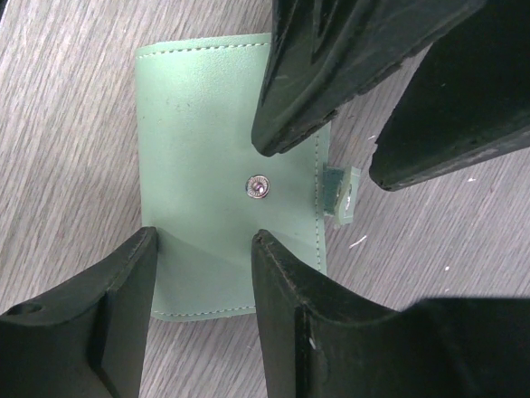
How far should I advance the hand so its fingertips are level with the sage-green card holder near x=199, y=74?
~3.7 cm.
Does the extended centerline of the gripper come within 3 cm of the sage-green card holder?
Nope.
